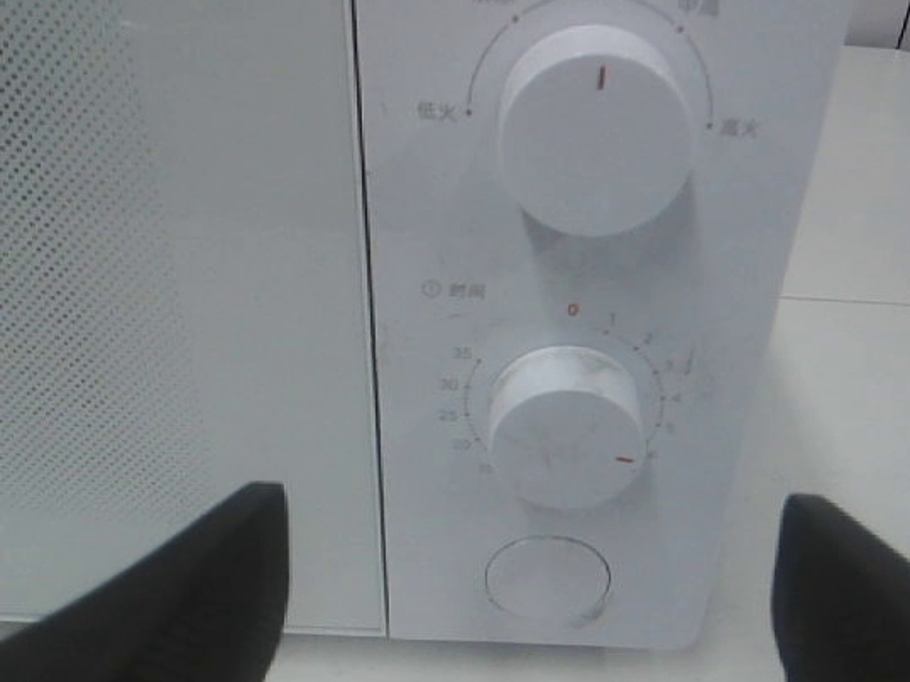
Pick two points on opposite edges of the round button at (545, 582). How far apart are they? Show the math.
True size: about 3.5 cm
Opposite edges: (486, 582), (609, 582)
Size in the image = 609 - 486 = 123 px
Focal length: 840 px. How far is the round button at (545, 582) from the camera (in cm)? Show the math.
Distance = focal length * true size / size in the image = 840 * 3.5 / 123 = 23.9 cm
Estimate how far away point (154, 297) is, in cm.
19.2
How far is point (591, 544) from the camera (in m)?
0.233
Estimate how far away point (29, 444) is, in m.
0.213
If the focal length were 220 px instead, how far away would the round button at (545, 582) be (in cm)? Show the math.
Distance = focal length * true size / size in the image = 220 * 3.5 / 123 = 6.3 cm
